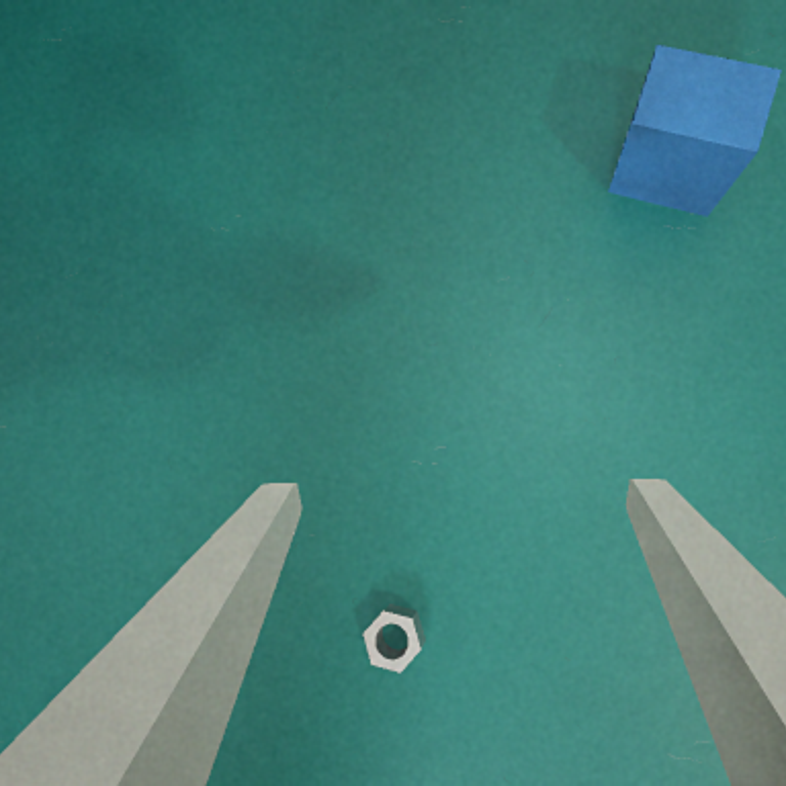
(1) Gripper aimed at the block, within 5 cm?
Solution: No
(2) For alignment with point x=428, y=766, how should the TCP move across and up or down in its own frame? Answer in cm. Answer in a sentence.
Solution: To line the gripper up with point x=428, y=766, it should move 1.6 cm to the left and 20.8 cm down.
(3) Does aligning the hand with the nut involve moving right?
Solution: No
